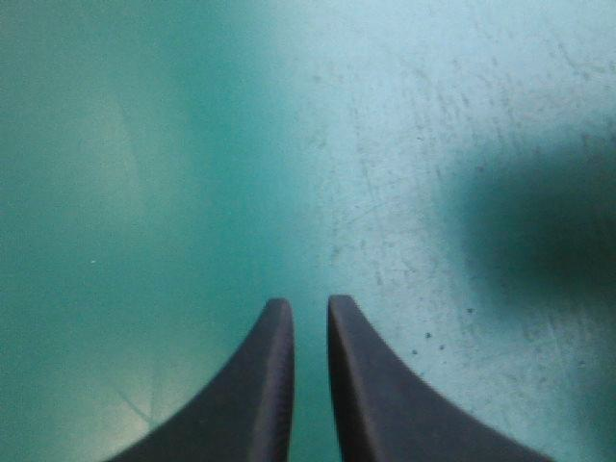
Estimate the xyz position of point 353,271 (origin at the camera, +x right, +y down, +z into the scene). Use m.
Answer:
(0.033, 0.043, 0.315)

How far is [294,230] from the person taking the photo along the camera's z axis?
0.327m

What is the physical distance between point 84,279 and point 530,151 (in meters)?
0.318

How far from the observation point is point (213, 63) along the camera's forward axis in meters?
0.372

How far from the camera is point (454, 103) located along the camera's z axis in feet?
1.120

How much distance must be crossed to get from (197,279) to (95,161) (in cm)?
12.2

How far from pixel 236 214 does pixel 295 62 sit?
0.416 ft

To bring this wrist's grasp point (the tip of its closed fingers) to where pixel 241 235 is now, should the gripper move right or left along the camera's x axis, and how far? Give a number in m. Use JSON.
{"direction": "left", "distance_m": 0.045}

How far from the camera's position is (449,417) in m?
0.068

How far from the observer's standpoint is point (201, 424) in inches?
2.65

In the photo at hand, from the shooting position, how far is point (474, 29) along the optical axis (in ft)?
1.170

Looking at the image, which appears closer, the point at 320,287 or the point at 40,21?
the point at 320,287

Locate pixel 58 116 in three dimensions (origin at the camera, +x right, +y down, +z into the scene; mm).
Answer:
(-190, -70, 371)

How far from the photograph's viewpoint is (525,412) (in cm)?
28.2

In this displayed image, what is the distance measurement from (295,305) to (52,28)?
305mm

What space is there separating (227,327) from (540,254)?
0.678 ft

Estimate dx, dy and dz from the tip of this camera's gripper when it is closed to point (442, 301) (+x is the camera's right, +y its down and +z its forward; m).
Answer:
(0.086, 0.029, 0.184)

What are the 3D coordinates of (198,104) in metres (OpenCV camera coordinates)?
(-0.080, -0.078, 0.363)

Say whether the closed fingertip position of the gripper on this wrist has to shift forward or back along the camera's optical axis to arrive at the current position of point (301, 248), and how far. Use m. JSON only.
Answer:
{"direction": "forward", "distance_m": 0.203}

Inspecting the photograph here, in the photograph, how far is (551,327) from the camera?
293 millimetres

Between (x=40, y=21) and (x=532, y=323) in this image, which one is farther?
(x=40, y=21)

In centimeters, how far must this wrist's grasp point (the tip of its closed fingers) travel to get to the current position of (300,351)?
19.3

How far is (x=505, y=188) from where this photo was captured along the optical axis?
320 mm

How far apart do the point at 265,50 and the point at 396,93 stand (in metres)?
0.107
